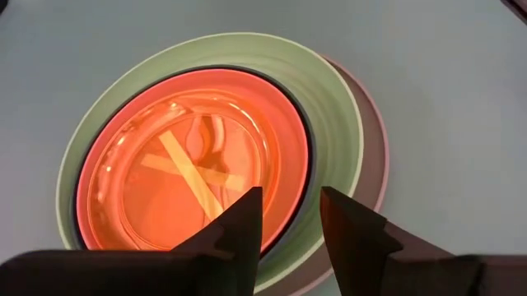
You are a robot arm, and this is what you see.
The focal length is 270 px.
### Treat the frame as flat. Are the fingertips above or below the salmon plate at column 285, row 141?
In the frame, the fingertips are below the salmon plate at column 285, row 141.

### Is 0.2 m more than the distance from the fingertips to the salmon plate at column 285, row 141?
yes

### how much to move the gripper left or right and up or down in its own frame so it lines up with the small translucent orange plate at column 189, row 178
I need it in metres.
To line the gripper up with the small translucent orange plate at column 189, row 178 in its own frame, it should move 0.074 m left and 0.042 m down.

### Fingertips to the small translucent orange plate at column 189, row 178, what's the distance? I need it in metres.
About 0.134 m from the small translucent orange plate at column 189, row 178.

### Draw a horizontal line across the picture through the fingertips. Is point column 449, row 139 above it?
Yes.

